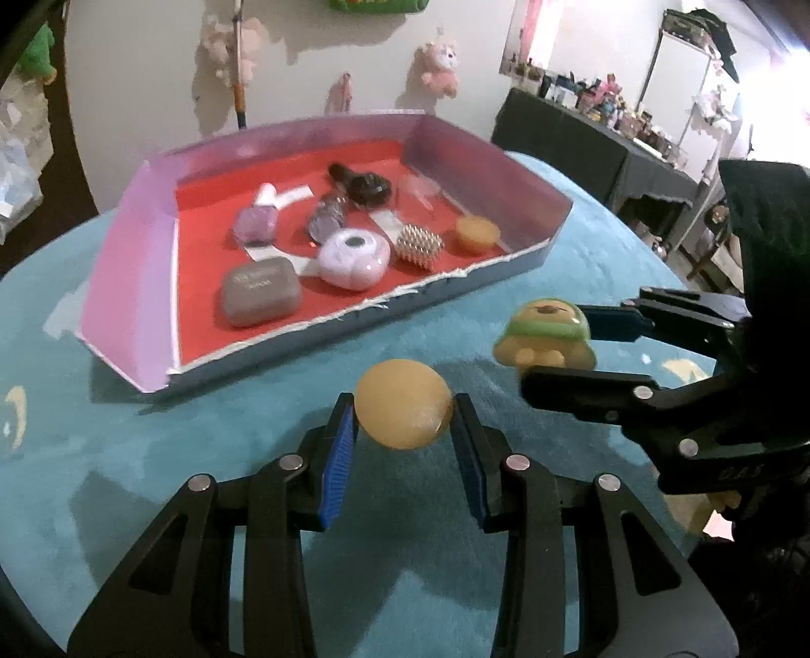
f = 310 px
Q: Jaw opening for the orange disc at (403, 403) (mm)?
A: approx. 37 millimetres
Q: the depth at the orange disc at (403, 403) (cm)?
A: approx. 11.1 centimetres
